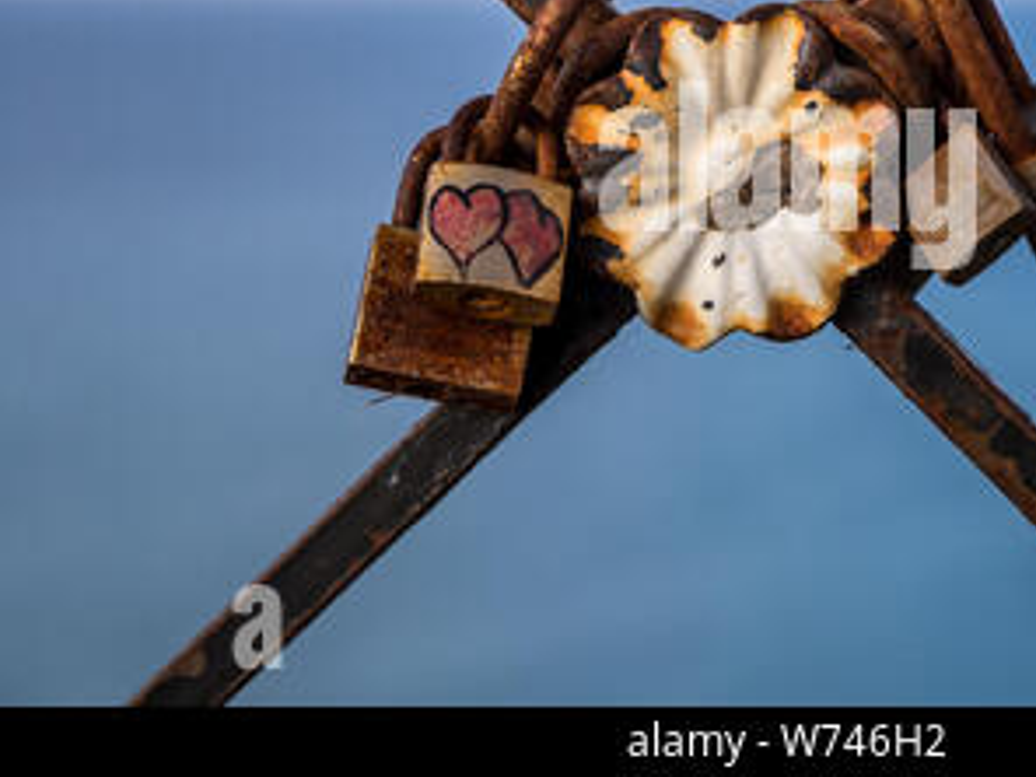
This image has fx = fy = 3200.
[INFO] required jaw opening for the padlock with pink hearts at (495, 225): 0.022 m
